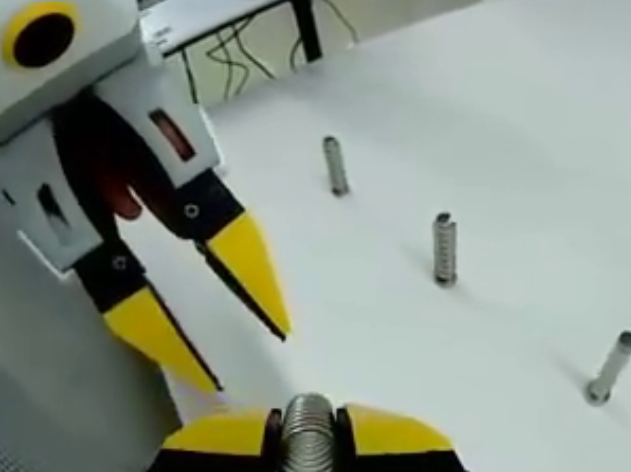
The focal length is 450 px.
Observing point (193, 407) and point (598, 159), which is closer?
point (193, 407)

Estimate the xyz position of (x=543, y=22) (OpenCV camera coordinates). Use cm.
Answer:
(42.0, -38.4, 67.6)

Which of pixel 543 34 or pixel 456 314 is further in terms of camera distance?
pixel 543 34

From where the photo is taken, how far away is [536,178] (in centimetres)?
37.0

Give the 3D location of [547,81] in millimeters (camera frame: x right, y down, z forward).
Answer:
(304, -197, 504)

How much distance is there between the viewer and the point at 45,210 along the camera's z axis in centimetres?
14.7

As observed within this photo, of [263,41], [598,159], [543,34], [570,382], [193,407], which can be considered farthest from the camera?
[263,41]

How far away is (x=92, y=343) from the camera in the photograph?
308 millimetres

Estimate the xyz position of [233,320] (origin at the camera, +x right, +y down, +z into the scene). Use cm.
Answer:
(-6.1, 6.4, 32.8)

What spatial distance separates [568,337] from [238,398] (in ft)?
0.714

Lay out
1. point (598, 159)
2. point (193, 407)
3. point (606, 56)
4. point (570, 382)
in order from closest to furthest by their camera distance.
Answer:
point (570, 382), point (193, 407), point (598, 159), point (606, 56)

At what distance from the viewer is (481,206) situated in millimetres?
361

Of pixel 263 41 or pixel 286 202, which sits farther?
pixel 263 41

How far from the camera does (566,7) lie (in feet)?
2.394

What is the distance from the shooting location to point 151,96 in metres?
0.165

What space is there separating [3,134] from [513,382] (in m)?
0.289

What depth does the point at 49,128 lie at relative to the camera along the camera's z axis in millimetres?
152

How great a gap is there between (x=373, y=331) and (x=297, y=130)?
1.021 ft

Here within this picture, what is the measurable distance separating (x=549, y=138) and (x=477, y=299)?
0.745 ft

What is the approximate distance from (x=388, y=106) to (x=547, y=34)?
364 millimetres

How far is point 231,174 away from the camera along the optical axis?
1.606 feet

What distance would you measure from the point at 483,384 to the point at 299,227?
0.692 ft

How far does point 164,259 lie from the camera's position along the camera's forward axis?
402 millimetres
